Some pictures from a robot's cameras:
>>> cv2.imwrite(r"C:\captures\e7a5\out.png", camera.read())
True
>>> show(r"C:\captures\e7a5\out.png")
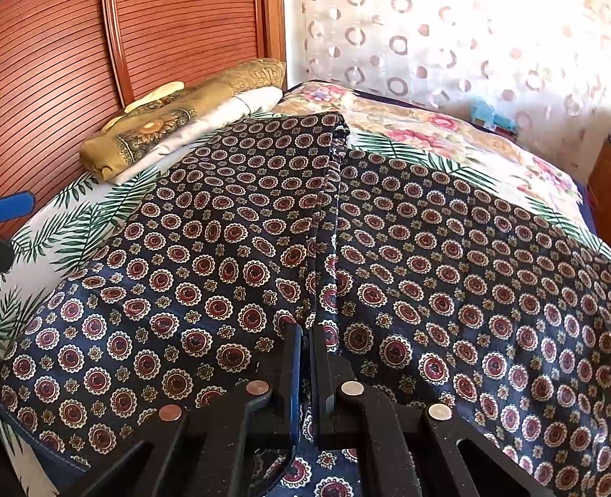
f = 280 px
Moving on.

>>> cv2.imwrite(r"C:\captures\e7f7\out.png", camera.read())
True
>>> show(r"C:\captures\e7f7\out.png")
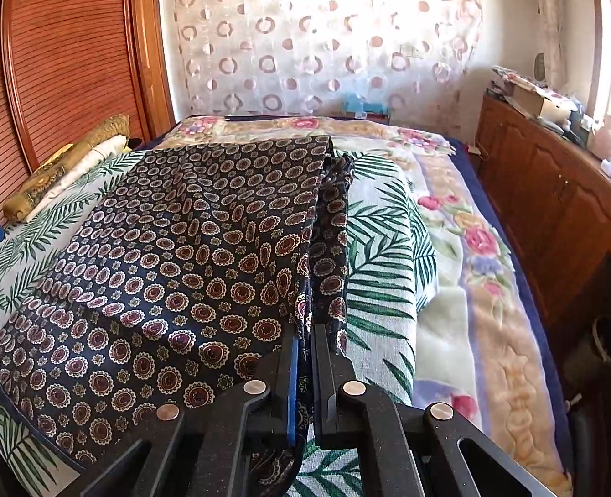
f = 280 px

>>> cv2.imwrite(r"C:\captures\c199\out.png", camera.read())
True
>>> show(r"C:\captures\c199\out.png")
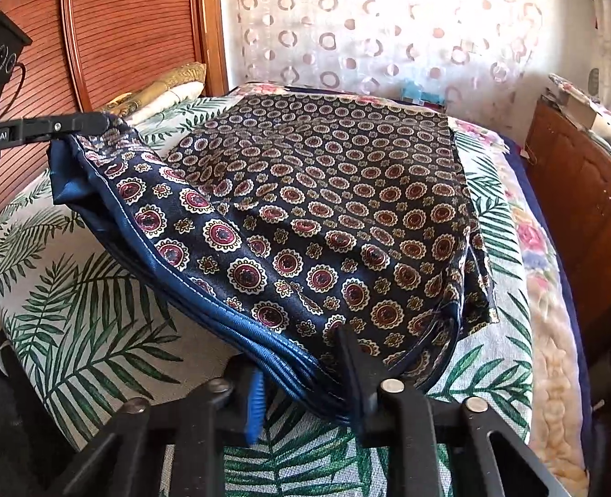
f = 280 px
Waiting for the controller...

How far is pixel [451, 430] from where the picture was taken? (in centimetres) 6.2 centimeters
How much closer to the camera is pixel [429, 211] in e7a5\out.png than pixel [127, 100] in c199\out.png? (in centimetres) 20.4 centimeters
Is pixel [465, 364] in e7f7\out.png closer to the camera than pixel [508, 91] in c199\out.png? yes
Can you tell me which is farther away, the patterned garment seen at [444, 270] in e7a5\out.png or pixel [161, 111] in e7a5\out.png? pixel [161, 111] in e7a5\out.png
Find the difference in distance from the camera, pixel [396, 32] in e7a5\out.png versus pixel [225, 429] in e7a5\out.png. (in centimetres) 132.7 centimeters
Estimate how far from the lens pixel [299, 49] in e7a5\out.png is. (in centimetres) 180.3 centimeters
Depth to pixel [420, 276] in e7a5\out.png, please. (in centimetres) 18.9 centimeters
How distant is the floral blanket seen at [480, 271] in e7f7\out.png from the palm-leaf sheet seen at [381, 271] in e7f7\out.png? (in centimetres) 52.5 centimeters
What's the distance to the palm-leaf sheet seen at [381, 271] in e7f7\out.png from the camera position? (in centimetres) 21.8 centimeters
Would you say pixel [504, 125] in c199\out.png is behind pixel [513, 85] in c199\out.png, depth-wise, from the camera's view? yes
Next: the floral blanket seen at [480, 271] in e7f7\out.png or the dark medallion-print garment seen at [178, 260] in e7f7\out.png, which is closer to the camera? the dark medallion-print garment
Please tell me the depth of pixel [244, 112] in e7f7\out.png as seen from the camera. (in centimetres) 200.5 centimeters
